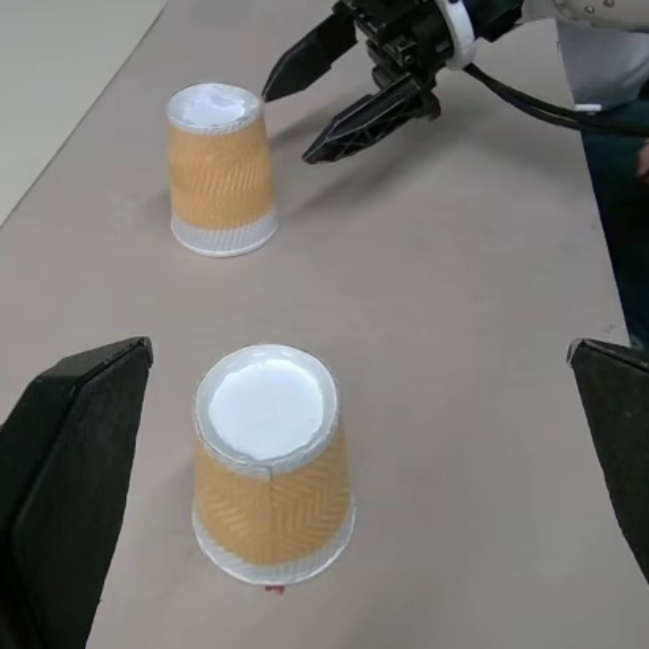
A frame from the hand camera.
Question: Hey, how wide's the cup at (220, 153)? (Unit: cm) Reply in plain English.
Answer: Just about 5.9 cm.

Question: Longest side of the cup at (220, 153) — how long? (Unit: cm) Reply in plain English.
Answer: About 10.0 cm.

Question: Depth to the cup at (220, 153), please. (Unit: cm) Reply in plain English.
Answer: 34.8 cm.

